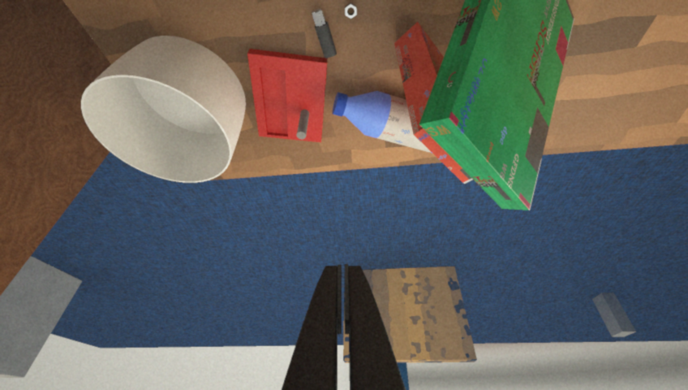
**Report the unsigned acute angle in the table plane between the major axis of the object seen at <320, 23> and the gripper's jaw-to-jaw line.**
74 degrees.

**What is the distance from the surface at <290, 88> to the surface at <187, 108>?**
6.7 in.

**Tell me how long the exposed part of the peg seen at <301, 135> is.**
2.0 in.

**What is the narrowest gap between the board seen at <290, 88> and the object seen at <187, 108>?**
0.6 in.

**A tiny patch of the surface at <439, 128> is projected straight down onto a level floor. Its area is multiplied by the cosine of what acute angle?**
31 degrees.

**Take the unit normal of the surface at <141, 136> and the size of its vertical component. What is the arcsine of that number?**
2 degrees.

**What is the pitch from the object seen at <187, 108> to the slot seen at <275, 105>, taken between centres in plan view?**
4.8 in.

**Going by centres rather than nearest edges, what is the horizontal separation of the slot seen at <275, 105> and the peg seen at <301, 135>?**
1.7 in.

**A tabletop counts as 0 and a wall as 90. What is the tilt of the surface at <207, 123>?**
0 degrees.

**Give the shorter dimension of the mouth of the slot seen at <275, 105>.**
1.3 in.

